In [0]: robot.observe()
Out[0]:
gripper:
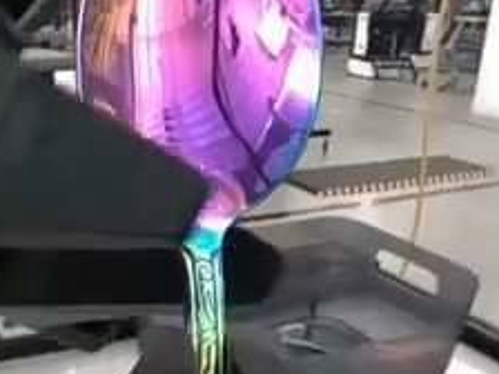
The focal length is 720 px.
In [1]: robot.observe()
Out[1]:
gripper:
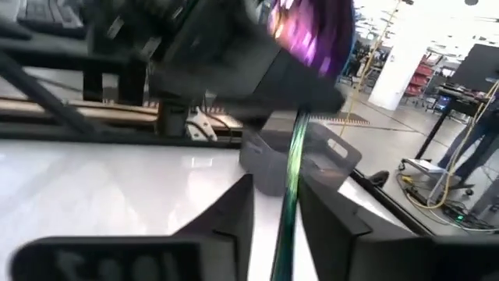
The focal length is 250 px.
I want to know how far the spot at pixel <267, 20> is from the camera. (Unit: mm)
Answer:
Depth: 139 millimetres.
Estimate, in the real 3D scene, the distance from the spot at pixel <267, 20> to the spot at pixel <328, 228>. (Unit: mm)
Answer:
About 113 millimetres apart.
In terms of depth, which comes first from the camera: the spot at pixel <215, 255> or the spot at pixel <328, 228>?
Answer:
That's the spot at pixel <215, 255>.
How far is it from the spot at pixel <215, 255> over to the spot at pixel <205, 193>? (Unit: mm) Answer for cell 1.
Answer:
That's roughly 342 millimetres.
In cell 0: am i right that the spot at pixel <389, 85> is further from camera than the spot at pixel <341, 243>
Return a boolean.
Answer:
true
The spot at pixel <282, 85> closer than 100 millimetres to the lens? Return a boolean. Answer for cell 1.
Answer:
false
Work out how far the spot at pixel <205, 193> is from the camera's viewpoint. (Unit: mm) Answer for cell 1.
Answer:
About 374 millimetres.
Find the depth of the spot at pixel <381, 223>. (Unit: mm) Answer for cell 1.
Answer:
66 millimetres, roughly.
